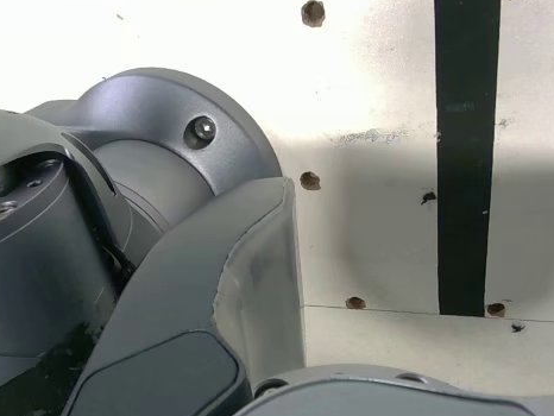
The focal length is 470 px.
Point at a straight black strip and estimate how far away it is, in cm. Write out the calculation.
Location: (466, 131)
Endpoints: (436, 133), (493, 133)
Span in pixels = 493 - 436 = 57 px
Actual span: about 2.0 cm
Distance from the camera = focal length * actual span / span in pixels = 470 * 2.0 / 57 = 16.5 cm
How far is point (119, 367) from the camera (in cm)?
7.1
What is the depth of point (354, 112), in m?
0.18
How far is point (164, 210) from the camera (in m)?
0.17
